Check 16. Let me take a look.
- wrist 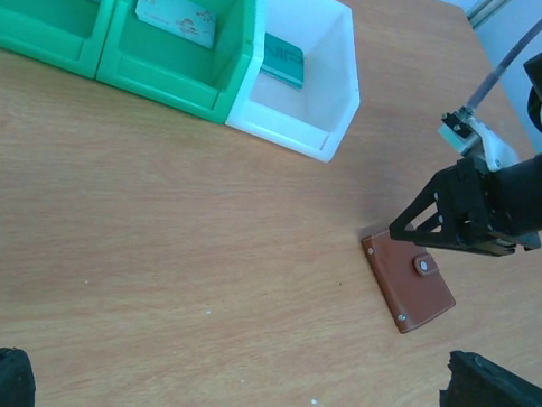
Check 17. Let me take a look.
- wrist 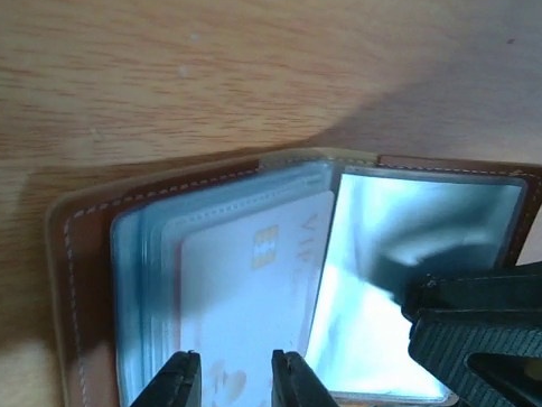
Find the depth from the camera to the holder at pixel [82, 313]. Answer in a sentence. The camera is 92 millimeters from the holder at pixel [82, 313].
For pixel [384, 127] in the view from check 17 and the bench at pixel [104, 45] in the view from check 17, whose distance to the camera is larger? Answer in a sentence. Pixel [384, 127] in the view from check 17, it's more distant.
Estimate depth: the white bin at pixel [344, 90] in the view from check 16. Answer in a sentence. The camera is 459 millimeters from the white bin at pixel [344, 90] in the view from check 16.
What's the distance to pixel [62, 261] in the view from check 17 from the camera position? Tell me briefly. Maybe 86 millimeters.
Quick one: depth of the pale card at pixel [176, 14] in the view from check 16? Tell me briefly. Close to 480 millimeters.
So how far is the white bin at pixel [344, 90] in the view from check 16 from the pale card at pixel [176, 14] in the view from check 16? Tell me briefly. 202 millimeters
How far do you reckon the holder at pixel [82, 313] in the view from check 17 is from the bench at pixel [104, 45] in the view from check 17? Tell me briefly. Around 56 millimeters.
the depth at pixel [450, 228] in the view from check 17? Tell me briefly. Estimated at 144 millimeters.
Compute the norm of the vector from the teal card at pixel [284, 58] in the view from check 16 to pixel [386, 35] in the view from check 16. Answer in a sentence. The distance is about 238 millimeters.
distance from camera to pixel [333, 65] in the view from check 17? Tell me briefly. Depth: 131 millimeters.
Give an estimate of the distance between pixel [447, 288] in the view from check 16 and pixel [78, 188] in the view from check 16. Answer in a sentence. My estimate is 387 millimeters.
